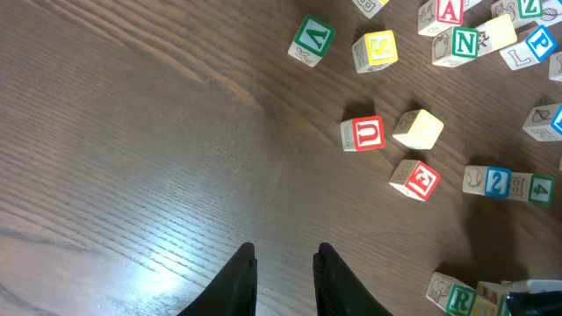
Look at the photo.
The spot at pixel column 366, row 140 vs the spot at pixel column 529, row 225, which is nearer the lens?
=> The spot at pixel column 366, row 140
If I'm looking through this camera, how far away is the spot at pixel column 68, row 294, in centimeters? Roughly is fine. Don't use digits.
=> Twenty-six centimetres
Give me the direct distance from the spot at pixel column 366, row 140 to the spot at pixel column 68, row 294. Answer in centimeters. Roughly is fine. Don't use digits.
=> Thirty-one centimetres
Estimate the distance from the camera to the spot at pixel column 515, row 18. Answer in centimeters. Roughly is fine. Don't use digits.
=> Twenty-nine centimetres
